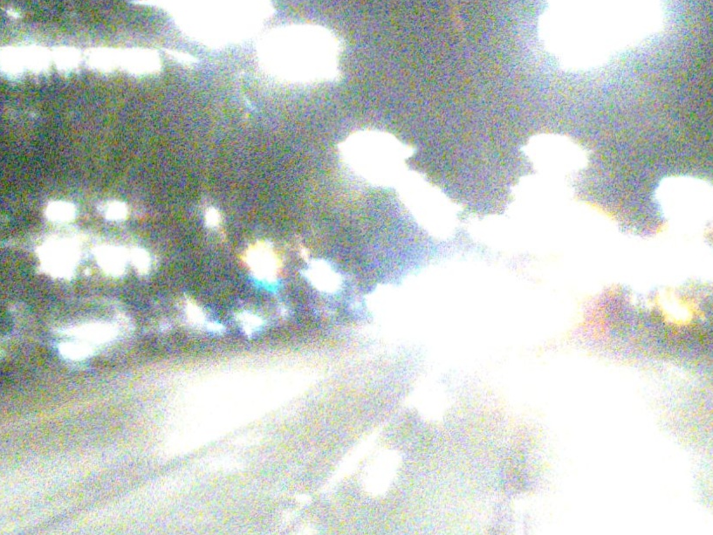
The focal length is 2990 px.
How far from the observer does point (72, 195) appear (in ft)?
195

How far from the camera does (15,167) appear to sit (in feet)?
198

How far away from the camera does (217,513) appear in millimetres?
19237

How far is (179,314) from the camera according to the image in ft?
239

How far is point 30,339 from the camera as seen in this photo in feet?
170

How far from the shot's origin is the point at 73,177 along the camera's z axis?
6011 centimetres

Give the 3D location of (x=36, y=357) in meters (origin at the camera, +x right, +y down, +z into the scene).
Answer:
(-5.52, 1.54, 51.91)

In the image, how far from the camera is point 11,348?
52.0 m

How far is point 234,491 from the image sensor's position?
21359mm

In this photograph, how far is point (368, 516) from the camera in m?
18.9

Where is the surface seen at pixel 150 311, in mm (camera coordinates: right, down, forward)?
(-4323, 917, 63212)

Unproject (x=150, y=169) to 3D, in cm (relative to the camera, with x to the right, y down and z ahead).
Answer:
(-479, -226, 7007)
